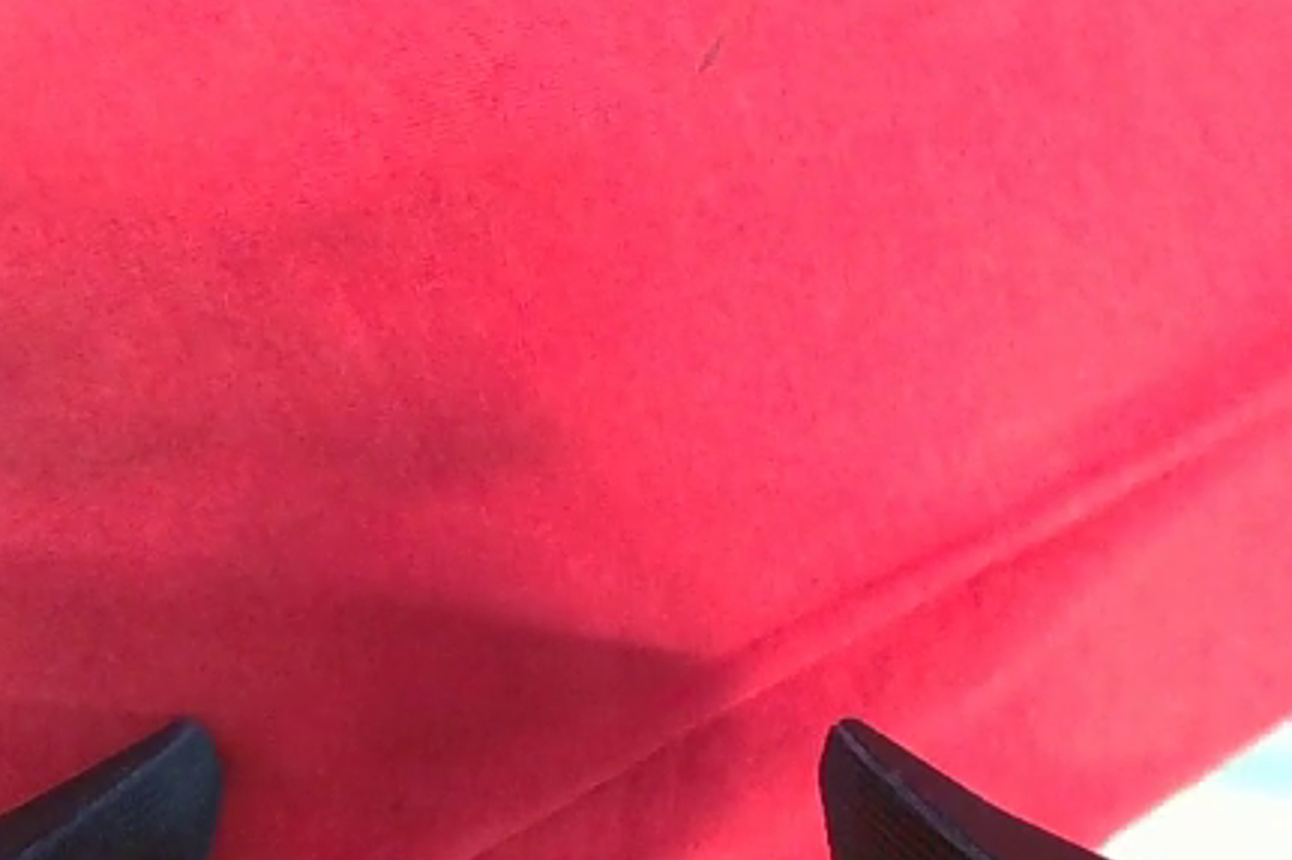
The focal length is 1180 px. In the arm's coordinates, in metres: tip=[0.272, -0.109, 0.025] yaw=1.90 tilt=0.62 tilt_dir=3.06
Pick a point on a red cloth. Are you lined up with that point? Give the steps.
Red cloth: at (529, 343)
Going straight down, the gripper lands at: (492, 722)
Gap right in the image ~ 0.006 m
Gap up in the image ~ 0.050 m
Image right, in the arm's axes = (cos(yaw), sin(yaw)) = (cos(1.90), sin(1.90)) = (-0.323, 0.946)
Image up, in the arm's axes = (-sin(yaw), cos(yaw)) = (-0.946, -0.323)
Move = gap right * image right + gap up * image up = 0.006 * (-0.323, 0.946) + 0.050 * (-0.946, -0.323) = (-0.049, -0.010) m
New position = tip + move = (0.272, -0.109) + (-0.049, -0.010) = (0.223, -0.119) m
Length of the move = sqrt((-0.049)**2 + (-0.010)**2) = 0.050 m
Lined up (within 0.02 m)? 0.050 >= 0.02, so no
